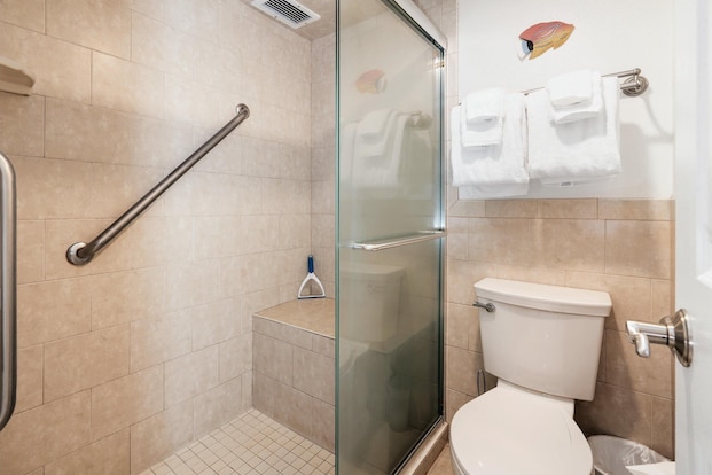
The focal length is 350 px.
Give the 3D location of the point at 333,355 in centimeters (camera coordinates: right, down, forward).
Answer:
(-11, 55, 162)

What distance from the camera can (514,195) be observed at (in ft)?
4.52

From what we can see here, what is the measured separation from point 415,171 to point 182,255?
44.7 inches

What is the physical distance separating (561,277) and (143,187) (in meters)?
1.79

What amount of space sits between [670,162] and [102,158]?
2.10 m

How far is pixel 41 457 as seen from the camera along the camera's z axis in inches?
47.9

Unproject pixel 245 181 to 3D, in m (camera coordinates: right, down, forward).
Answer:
(-0.60, -0.30, 1.89)

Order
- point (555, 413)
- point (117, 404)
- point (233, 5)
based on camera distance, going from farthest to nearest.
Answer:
point (233, 5) → point (117, 404) → point (555, 413)

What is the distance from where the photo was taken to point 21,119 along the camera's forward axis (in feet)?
3.76

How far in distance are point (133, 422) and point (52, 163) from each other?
3.51ft

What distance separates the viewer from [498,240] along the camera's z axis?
1559 millimetres

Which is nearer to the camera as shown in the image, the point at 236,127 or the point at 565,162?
the point at 565,162

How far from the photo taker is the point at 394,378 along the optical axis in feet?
4.51

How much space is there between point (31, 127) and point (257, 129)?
0.98 meters

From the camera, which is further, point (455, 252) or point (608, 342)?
point (455, 252)

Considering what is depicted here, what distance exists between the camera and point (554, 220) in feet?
4.71

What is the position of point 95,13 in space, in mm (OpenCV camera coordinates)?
(-984, -848, 1310)

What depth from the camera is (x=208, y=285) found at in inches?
68.3

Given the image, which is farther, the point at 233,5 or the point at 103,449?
the point at 233,5

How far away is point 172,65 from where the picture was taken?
156cm

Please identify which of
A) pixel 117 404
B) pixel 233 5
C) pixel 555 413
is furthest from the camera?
pixel 233 5

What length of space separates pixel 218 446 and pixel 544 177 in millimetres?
1858

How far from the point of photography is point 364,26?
3.67 feet
